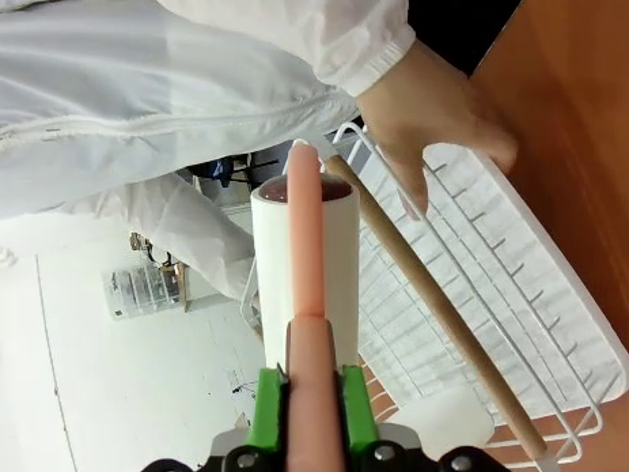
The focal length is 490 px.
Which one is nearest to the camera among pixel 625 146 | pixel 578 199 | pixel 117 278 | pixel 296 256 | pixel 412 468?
pixel 412 468

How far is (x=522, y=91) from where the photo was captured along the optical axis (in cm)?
40.8

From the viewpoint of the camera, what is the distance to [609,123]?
32.7 cm

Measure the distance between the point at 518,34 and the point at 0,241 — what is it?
527.8 cm

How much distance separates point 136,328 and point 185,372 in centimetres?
68.2

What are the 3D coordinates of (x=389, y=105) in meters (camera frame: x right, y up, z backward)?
(0.054, 0.096, -0.350)

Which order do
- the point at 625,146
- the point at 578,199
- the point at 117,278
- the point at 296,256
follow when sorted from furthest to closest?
the point at 117,278, the point at 578,199, the point at 625,146, the point at 296,256

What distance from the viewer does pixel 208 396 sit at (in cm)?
474.7

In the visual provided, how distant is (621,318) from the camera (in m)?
0.344

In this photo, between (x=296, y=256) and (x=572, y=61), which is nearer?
(x=296, y=256)

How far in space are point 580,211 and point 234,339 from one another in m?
5.004

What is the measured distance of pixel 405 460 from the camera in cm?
10.4

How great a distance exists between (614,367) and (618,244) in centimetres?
9.8

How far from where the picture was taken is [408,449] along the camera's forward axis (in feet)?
0.365

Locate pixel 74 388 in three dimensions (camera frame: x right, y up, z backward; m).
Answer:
(-2.396, -1.462, -4.311)

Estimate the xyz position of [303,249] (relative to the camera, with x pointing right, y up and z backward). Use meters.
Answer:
(-0.004, -0.005, -0.168)

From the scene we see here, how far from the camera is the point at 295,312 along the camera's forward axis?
0.169m

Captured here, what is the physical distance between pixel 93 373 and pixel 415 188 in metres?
4.860

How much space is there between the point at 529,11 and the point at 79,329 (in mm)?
5076

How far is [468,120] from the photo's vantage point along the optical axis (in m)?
0.354

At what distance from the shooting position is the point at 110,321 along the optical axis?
474.4 centimetres

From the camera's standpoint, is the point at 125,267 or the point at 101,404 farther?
the point at 125,267

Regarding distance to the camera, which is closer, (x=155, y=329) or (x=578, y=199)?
(x=578, y=199)
